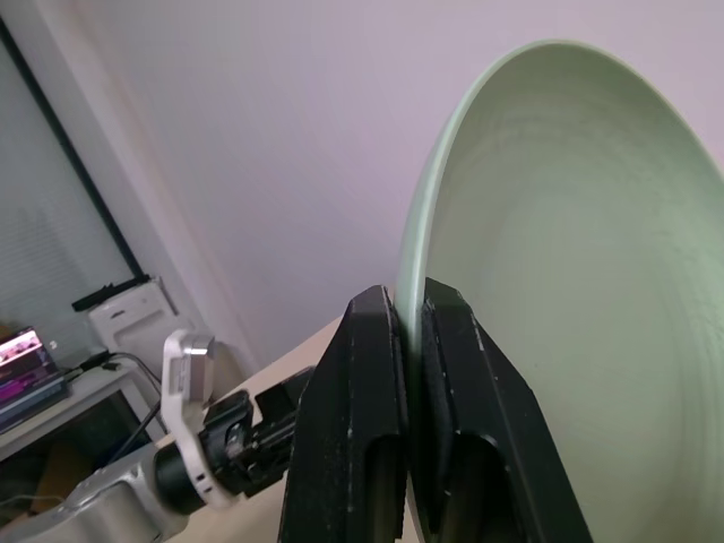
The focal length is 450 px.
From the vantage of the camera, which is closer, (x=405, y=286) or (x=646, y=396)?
(x=405, y=286)

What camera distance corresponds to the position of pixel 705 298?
0.18 m

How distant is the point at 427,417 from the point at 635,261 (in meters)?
0.14

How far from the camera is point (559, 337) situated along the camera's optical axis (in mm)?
141

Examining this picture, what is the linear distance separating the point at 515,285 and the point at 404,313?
0.07m

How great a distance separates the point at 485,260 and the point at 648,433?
0.09 metres

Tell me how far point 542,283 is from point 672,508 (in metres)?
0.09

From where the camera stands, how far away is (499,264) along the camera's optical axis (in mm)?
131

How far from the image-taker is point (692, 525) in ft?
0.47

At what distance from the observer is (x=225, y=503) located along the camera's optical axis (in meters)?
0.28

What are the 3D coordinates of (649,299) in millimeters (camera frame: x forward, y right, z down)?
(170, 113, 11)

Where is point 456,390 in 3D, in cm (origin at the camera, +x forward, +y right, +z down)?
(6.4, 1.4, 1.7)

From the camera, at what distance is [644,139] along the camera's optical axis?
0.548 ft

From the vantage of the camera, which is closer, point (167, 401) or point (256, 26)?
point (167, 401)

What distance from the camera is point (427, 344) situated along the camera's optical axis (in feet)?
0.24

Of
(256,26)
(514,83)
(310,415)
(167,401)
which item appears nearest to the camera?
(310,415)

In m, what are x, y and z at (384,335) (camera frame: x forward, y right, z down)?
(0.072, 0.005, 0.010)

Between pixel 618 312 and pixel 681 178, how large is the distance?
63mm

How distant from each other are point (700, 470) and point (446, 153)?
15.4 centimetres

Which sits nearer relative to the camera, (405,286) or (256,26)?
(405,286)

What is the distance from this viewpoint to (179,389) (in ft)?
0.93

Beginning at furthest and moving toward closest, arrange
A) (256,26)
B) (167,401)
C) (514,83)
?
1. (256,26)
2. (167,401)
3. (514,83)

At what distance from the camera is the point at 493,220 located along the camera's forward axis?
0.13 metres
